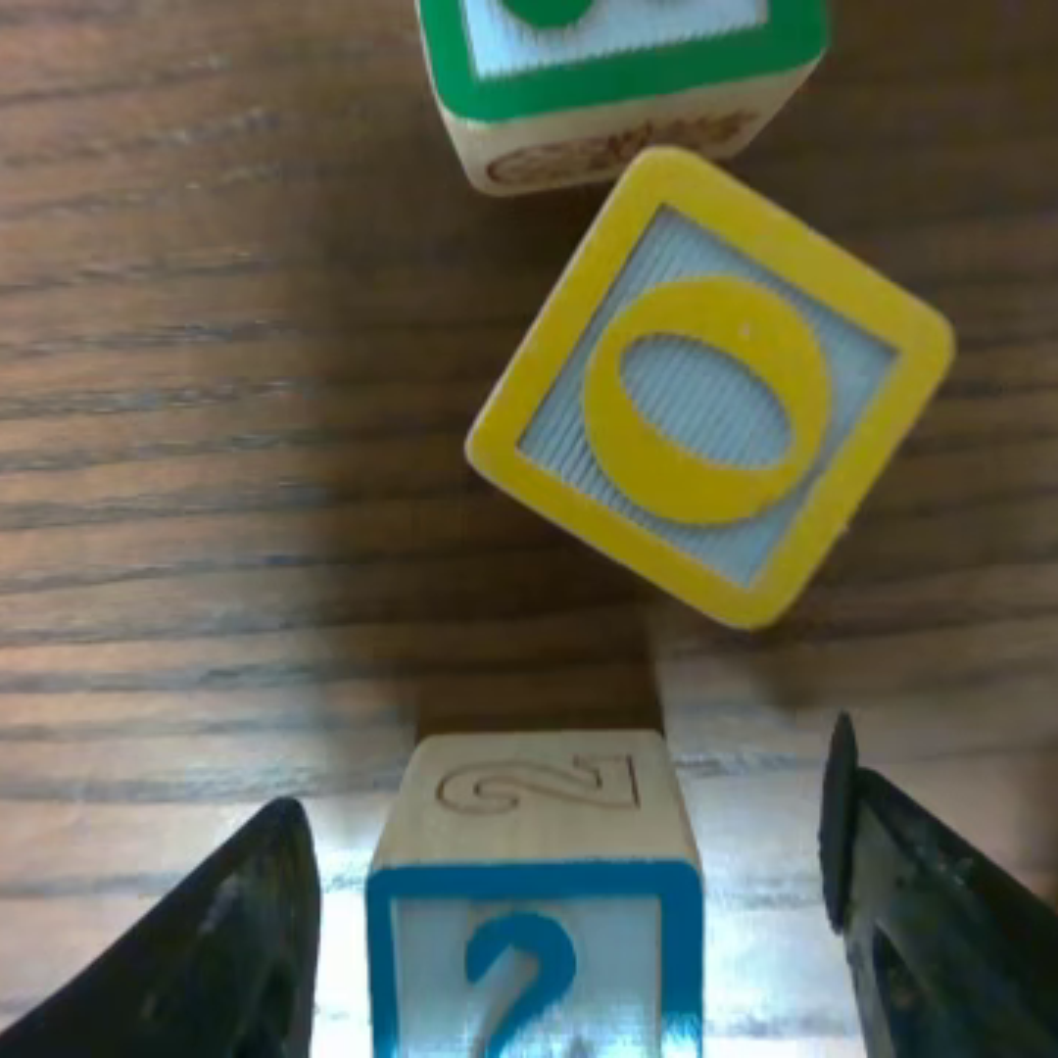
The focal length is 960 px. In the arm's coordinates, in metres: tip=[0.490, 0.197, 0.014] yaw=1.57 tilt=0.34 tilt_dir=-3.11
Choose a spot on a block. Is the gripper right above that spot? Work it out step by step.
Block: pixel (727, 368)
Where the gripper would land: (550, 875)
Offset right in the picture ≈ 0.014 m
Offset up in the picture ≈ 0.049 m
Picture right, in the arm's axes = (cos(yaw), sin(yaw)) = (cos(1.57), sin(1.57)) = (0.001, 1.000)
Picture up, in the arm's axes = (-sin(yaw), cos(yaw)) = (-1.000, 0.001)
Move = offset right · picture right + offset up · picture up = 0.014 · (0.001, 1.000) + 0.049 · (-1.000, 0.001) = (-0.049, 0.014) m
Goal = tip + move = (0.490, 0.197) + (-0.049, 0.014) = (0.441, 0.211) m
Length of the move = √((-0.049)² + 0.014²) = 0.051 m
Lined up (within 0.02 m)? 0.051 ≥ 0.02, so no
